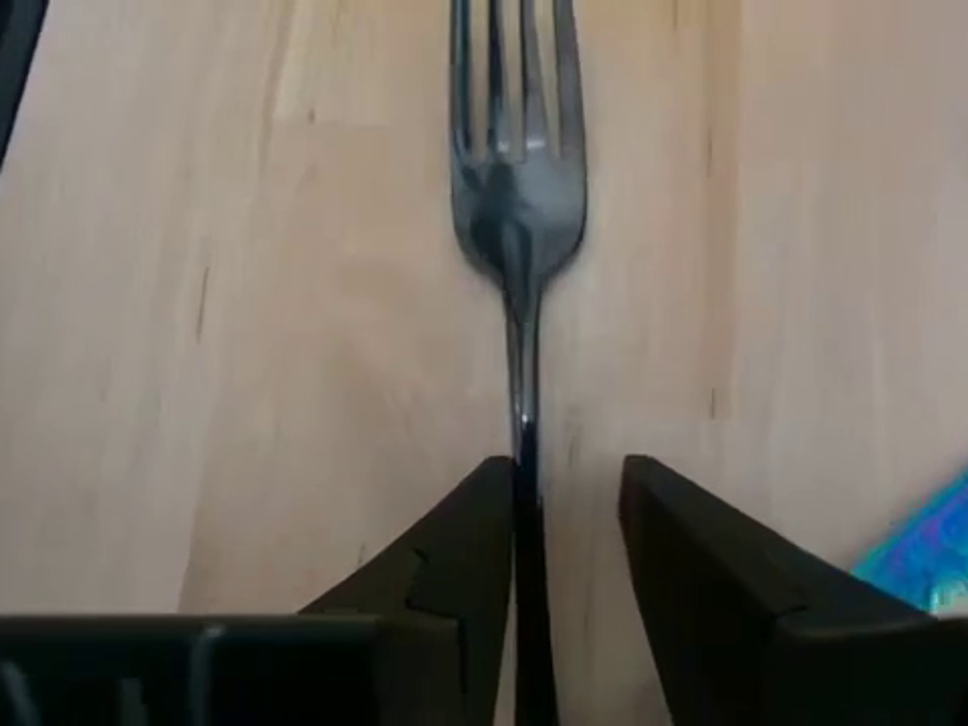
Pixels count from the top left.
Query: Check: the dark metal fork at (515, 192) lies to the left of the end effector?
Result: yes
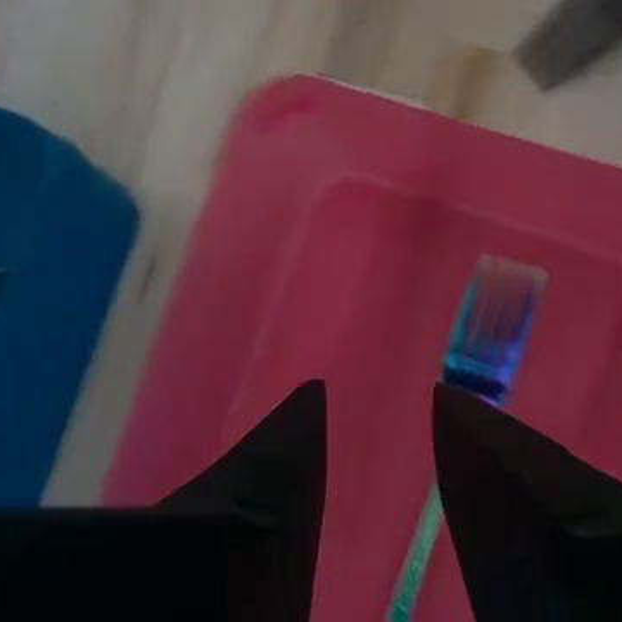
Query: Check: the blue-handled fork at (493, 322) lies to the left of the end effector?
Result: no
